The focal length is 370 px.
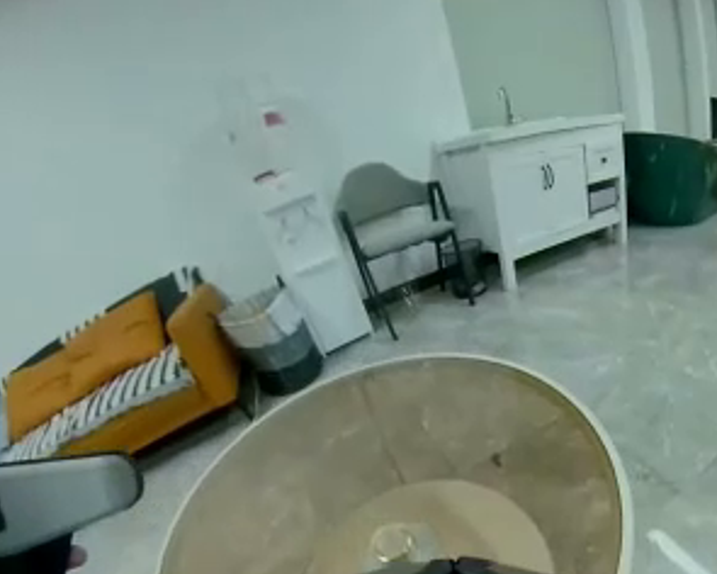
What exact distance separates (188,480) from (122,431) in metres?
0.323

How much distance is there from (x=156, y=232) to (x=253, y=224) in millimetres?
483

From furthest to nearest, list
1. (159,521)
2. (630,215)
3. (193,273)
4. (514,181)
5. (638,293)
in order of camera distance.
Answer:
1. (630,215)
2. (193,273)
3. (514,181)
4. (638,293)
5. (159,521)

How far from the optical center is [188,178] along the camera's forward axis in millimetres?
1839

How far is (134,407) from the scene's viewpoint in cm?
133.9

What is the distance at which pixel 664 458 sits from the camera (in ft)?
2.060

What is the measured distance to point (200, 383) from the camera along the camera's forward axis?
54.22 inches

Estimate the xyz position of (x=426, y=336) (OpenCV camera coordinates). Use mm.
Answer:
(311, 228, 1689)

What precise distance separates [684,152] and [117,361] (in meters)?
3.290

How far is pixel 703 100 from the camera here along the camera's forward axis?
2.498 m

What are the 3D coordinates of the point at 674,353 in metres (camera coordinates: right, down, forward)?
(1.065, 0.179, 0.946)

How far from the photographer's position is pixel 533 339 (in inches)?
53.00

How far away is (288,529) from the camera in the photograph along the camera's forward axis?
0.577m

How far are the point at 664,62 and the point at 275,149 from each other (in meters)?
3.438

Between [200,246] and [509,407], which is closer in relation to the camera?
[509,407]

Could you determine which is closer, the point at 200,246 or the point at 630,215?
the point at 200,246

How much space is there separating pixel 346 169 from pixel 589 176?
1320mm

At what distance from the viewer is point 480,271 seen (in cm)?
207.4

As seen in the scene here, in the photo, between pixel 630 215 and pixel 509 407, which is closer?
pixel 509 407

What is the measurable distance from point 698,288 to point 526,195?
0.959m

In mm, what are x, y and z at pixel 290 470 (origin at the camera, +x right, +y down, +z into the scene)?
(-135, 321, 619)

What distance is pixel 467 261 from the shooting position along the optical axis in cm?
191.2

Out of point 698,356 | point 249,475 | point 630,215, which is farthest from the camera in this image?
point 630,215
